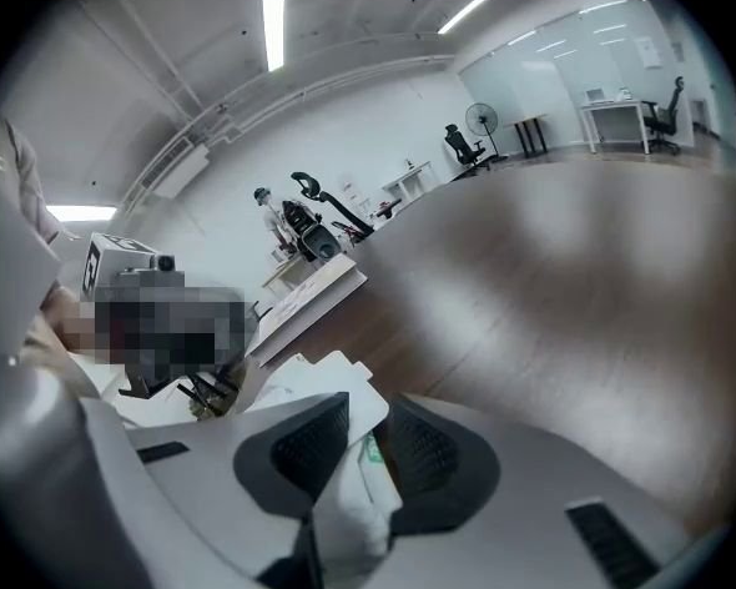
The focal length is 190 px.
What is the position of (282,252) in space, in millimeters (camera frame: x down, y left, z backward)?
(-568, 1148, -2386)

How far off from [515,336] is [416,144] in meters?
4.316

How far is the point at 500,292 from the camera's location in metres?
0.146

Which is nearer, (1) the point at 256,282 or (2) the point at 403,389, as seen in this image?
(2) the point at 403,389

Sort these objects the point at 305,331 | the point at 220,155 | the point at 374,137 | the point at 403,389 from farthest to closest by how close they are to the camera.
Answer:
the point at 374,137
the point at 220,155
the point at 305,331
the point at 403,389

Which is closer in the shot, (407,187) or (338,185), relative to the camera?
(338,185)

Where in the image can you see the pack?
(351, 512)

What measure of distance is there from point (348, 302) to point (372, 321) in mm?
92

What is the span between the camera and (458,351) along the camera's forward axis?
0.132m

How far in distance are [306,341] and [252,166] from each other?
356.2 cm

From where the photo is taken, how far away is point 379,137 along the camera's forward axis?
2893mm

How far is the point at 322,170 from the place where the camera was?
282.6 centimetres

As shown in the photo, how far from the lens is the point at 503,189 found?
298mm

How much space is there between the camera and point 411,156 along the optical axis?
3161mm

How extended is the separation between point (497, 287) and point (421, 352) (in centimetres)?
9.3

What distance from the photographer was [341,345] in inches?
9.12

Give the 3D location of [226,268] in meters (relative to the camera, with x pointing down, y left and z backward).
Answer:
(-0.456, 2.425, -2.786)

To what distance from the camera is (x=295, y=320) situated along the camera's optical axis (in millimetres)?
320
